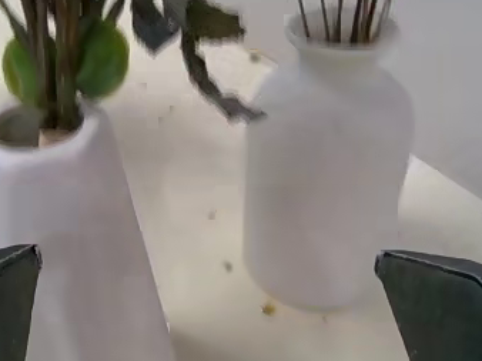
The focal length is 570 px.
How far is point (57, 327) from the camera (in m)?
0.21
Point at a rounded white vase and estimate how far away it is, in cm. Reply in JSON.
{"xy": [330, 147], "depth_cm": 26.6}
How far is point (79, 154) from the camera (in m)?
0.19
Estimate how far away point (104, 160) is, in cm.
19.7
